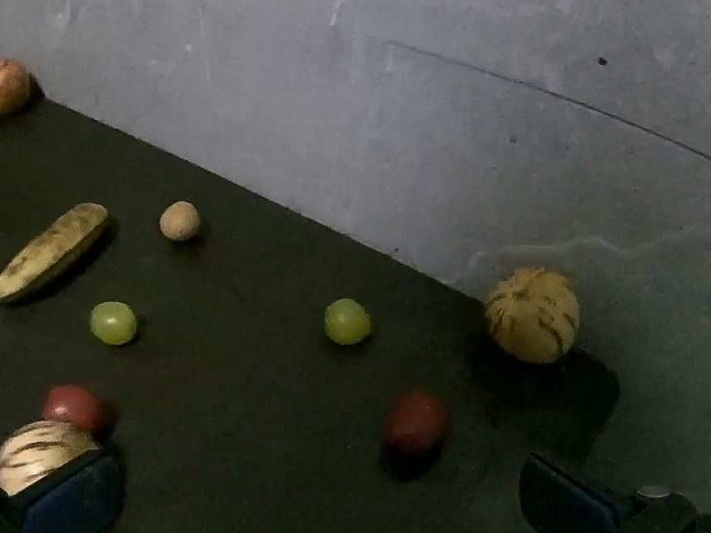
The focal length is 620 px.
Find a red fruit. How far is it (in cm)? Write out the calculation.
Location: (420, 421)
Opposite edges: (415, 455), (420, 390)
Apparent size = sqrt((420 - 415)^2 + (455 - 390)^2) = 65 px
Real size ≈ 3.1 cm
Distance = focal length * real size / apparent size = 620 * 3.1 / 65 = 29.6 cm
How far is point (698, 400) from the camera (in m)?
0.308
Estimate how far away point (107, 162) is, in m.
0.506
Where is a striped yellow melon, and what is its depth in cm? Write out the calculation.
Location: (530, 308)
Opposite edges: (532, 268), (532, 362)
Apparent size = 362 - 268 = 94 px
Real size ≈ 5.0 cm
Distance = focal length * real size / apparent size = 620 * 5.0 / 94 = 33.0 cm
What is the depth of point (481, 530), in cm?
27.2
